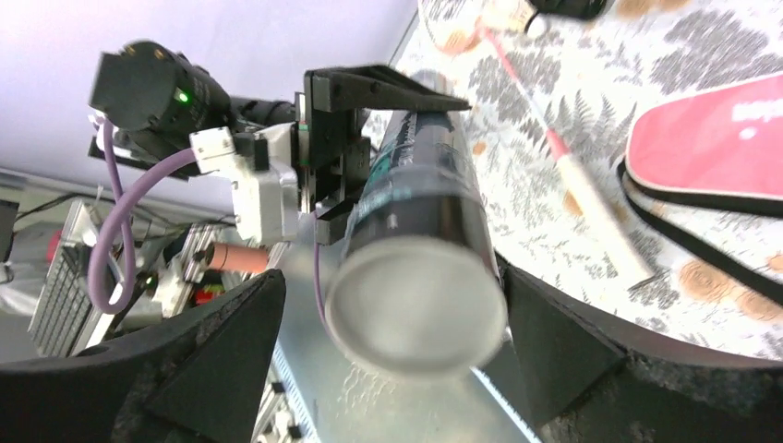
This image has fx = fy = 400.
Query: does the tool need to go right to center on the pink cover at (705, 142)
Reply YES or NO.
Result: YES.
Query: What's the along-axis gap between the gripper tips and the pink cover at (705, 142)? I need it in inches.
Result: 8.6 inches.
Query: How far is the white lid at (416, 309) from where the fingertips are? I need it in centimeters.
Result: 1.6 centimeters.
